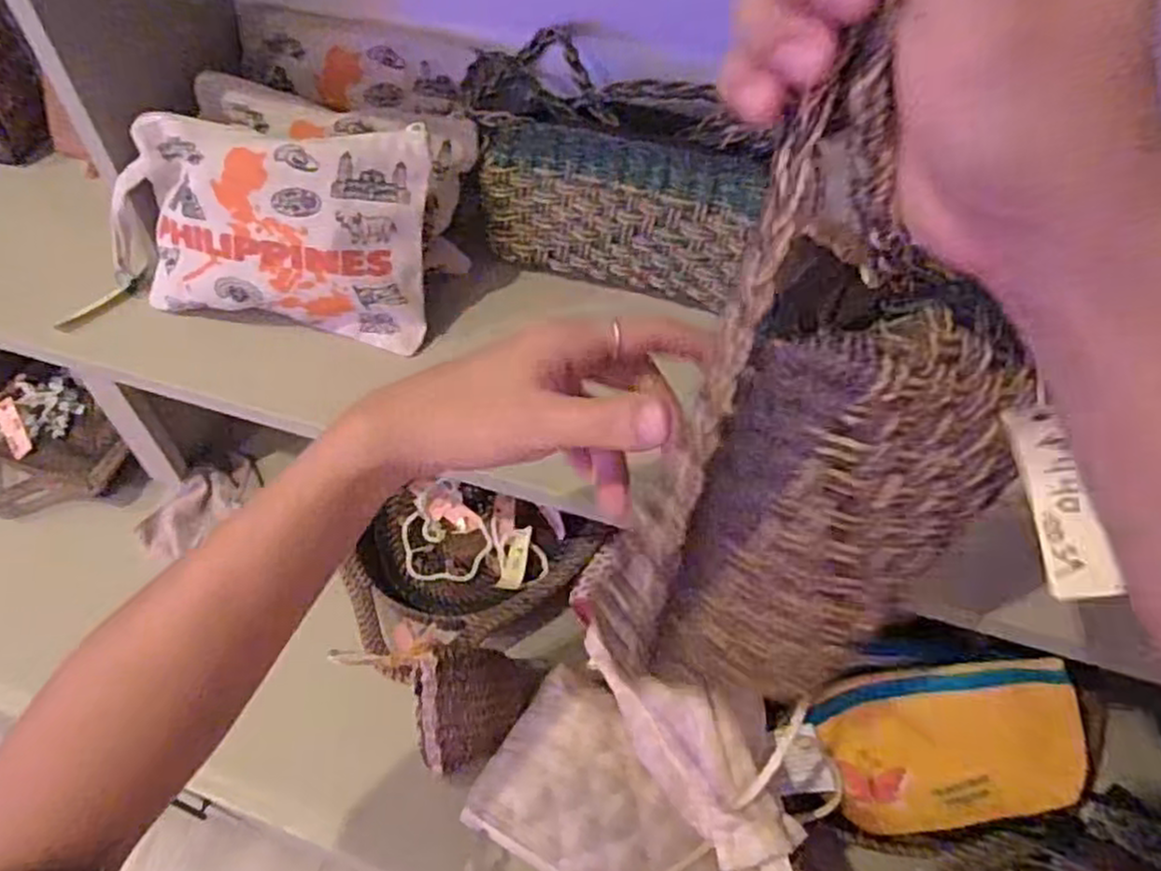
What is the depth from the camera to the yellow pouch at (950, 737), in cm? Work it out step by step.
Edges: (830, 767), (1084, 722)
Actual size parallel to the image plane ≈ 15.2 cm
Size in pixels = √((1084 − 830)² + (767 − 722)²) = 258 px
Focal length ≈ 740 px
Depth = focal length × actual size ÷ size in pixels = 740 × 15.2 ÷ 258 = 43.6 cm
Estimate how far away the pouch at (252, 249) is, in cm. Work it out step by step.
Edges: (111, 234), (425, 234)
Actual size parallel to the image plane ≈ 22.1 cm
Size in pixels = 425 − 111 = 314 px
Depth = focal length × actual size ÷ size in pixels = 740 × 22.1 ÷ 314 = 52.1 cm
